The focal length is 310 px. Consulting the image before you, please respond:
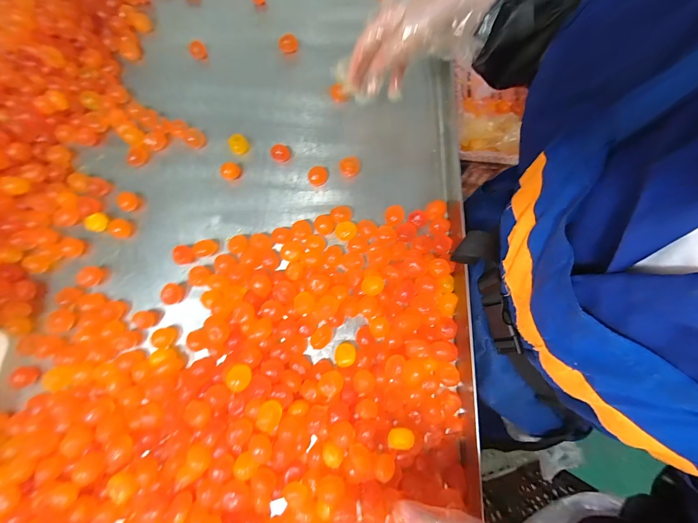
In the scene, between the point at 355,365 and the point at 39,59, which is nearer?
the point at 355,365

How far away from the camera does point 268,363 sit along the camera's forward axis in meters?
0.339

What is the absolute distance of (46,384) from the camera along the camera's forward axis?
350 mm

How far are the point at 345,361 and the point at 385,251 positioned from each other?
13.6 centimetres

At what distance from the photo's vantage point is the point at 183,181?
42.3 centimetres

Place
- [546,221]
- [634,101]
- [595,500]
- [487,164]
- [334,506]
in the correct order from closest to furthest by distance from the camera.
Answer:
[634,101], [546,221], [334,506], [487,164], [595,500]

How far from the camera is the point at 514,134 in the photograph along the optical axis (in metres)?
0.727

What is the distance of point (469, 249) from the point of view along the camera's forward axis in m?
0.282

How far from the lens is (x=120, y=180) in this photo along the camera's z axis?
0.422 m

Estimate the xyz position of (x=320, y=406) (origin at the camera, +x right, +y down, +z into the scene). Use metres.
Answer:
(-0.030, 0.156, 0.332)

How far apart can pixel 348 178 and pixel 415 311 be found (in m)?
0.196

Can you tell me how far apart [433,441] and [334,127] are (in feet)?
1.369

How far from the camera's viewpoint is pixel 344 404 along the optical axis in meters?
0.342

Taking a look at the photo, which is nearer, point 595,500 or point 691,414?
point 691,414

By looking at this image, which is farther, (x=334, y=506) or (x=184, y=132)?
(x=184, y=132)

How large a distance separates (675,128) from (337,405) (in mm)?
341

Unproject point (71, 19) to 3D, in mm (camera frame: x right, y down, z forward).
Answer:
(-395, -345, 439)

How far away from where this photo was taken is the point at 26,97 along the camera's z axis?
41.9cm

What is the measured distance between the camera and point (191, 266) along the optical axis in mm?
400

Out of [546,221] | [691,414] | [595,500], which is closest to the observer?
[691,414]

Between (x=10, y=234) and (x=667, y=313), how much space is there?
0.633 metres

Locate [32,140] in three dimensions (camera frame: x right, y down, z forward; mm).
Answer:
(-429, -165, 419)

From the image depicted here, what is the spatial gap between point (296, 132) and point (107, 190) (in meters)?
0.267
